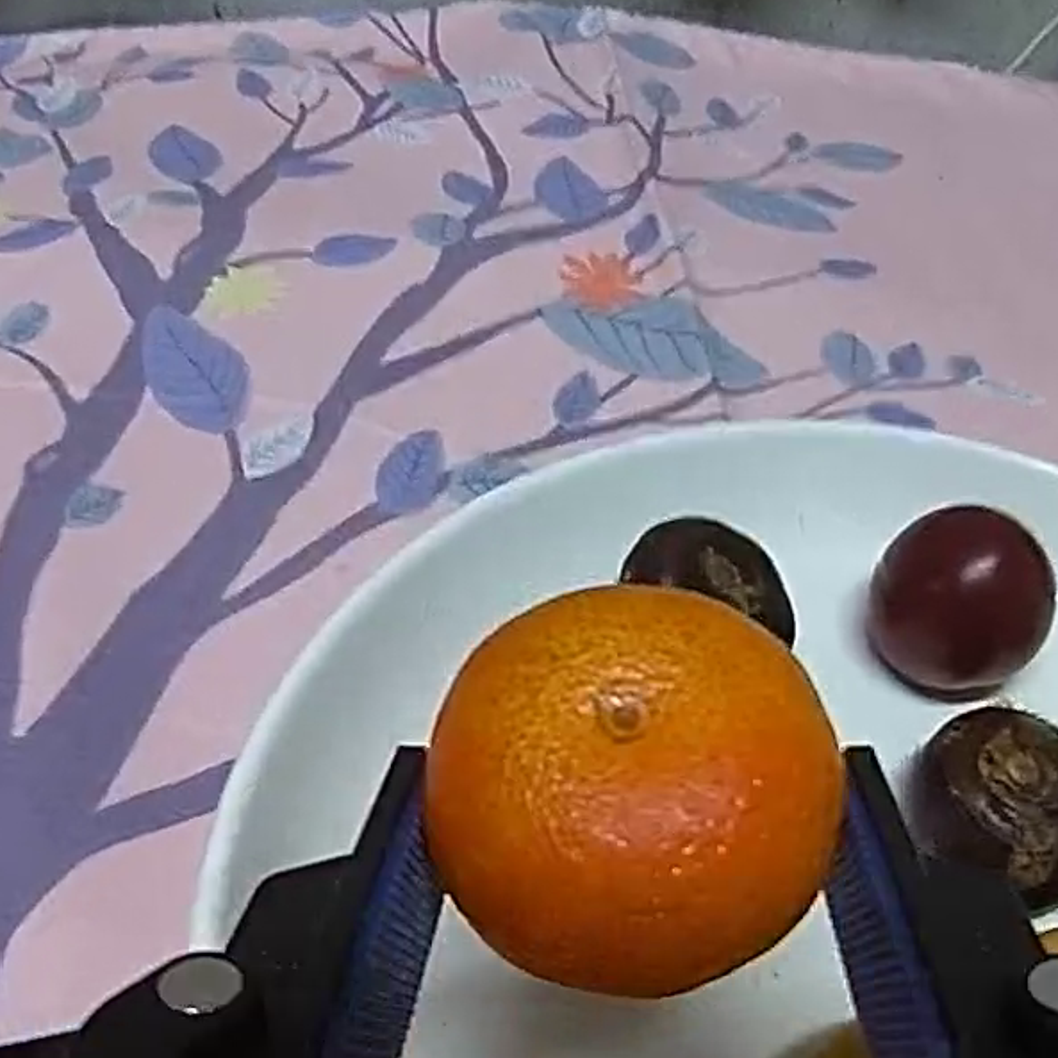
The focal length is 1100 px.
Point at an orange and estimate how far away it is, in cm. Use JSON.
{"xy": [630, 785], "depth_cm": 9.4}
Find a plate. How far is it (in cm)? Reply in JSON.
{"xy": [291, 764], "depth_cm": 17.0}
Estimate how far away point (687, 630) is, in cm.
10.6
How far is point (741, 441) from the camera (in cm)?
24.7
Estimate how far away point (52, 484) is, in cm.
24.5
